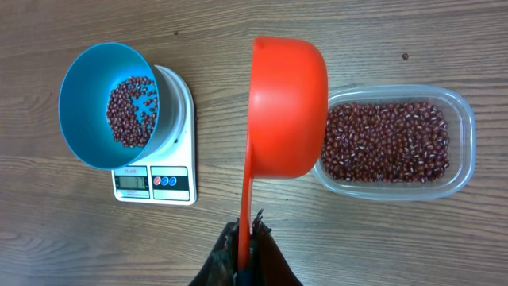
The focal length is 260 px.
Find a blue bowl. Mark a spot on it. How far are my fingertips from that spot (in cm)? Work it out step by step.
Where the fingertips would meet: pixel (251, 236), depth: about 9.5 cm
Blue bowl: pixel (109, 62), depth: about 37.0 cm
Forward = object depth - fingertip depth = 37.0 - 9.5 = 27.5 cm
Right of the fingertips: about -20.5 cm
Down from the fingertips: about -15.0 cm
Straight-line distance = sqrt(forward^2 + right^2 + down^2) = sqrt(27.5^2 + (-20.5)^2 + (-15.0)^2) = 37.4 cm
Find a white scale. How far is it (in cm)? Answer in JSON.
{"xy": [155, 181], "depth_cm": 41.2}
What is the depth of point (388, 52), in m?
0.336
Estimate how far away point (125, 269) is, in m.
0.452
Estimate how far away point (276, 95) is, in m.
0.086
